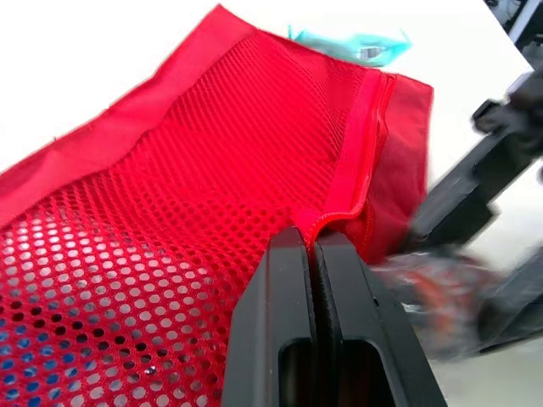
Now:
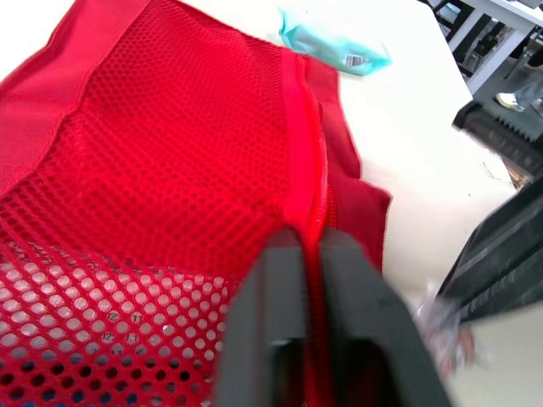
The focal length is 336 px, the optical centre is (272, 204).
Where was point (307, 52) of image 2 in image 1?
hidden
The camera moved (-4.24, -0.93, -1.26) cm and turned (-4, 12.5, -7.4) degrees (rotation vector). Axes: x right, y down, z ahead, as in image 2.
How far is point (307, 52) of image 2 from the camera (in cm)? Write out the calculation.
Match in image 1: hidden, so can't triangulate
Depth by eye ≈ 27.8 cm
